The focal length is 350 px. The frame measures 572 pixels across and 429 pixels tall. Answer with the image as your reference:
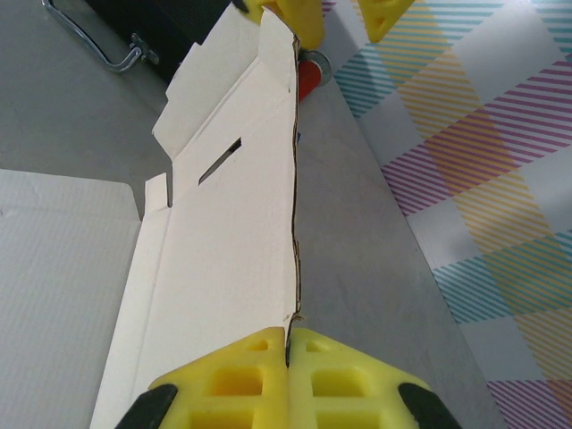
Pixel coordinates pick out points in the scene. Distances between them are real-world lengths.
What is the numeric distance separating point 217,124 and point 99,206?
152mm

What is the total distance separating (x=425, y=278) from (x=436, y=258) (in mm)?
34

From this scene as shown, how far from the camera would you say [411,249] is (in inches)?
20.56

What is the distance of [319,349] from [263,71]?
0.456 ft

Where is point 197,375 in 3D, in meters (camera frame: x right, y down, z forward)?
(-0.016, 0.031, 0.067)

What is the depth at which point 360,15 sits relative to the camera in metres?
0.526

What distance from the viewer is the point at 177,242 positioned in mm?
208

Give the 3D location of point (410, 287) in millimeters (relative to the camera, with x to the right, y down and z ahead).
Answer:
(180, 100, 490)

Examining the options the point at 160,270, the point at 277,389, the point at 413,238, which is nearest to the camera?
the point at 277,389

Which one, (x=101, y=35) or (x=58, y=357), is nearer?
(x=58, y=357)

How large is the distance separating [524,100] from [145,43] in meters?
0.421

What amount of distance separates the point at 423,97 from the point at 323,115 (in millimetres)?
141

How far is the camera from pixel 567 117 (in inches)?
14.85

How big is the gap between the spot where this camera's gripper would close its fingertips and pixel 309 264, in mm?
313

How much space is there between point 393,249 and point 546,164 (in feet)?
0.677

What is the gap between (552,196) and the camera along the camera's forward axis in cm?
40.2

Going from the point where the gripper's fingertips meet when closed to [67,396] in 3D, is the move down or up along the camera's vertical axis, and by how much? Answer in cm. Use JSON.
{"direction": "down", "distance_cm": 9.0}

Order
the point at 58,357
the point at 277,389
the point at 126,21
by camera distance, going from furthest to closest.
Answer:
the point at 126,21 → the point at 58,357 → the point at 277,389

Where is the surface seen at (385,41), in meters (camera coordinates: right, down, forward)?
(0.151, -0.253, 0.507)

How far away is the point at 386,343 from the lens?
0.426 metres

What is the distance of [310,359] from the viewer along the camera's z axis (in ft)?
0.238

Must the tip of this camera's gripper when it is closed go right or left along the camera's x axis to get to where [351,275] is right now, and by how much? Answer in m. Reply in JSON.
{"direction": "right", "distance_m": 0.085}

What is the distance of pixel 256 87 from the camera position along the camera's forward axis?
17.6 centimetres

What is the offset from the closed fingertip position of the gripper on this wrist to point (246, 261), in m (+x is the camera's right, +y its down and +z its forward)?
(-0.016, -0.017, 0.047)

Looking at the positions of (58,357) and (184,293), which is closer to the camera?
(184,293)

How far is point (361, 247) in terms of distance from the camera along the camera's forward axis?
1.522 ft

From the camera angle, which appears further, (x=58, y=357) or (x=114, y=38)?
(x=114, y=38)
